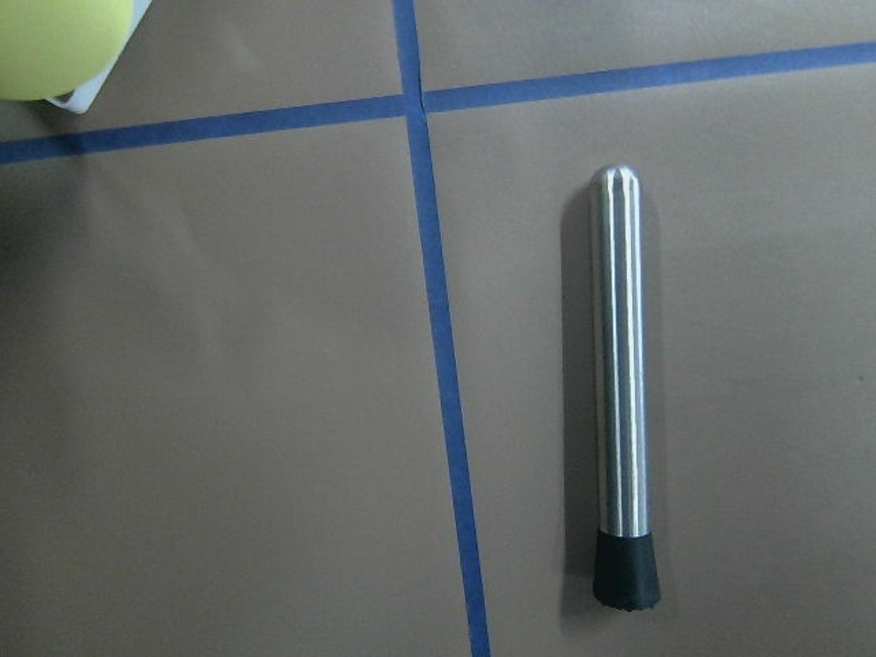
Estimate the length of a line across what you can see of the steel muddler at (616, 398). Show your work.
True size: about 20.8 cm
Endpoints: (605, 169), (627, 611)
Size in pixels = sqrt((627 - 605)^2 + (611 - 169)^2) = 443 px
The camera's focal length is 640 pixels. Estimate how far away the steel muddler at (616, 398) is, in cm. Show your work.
Distance from the camera = focal length * true size / size in pixels = 640 * 20.8 / 443 = 30.0 cm
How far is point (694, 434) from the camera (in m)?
0.32
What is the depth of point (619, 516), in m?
0.30
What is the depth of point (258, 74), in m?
0.29
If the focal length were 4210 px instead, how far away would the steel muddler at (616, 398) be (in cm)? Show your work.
Distance from the camera = focal length * true size / size in pixels = 4210 * 20.8 / 443 = 197.7 cm
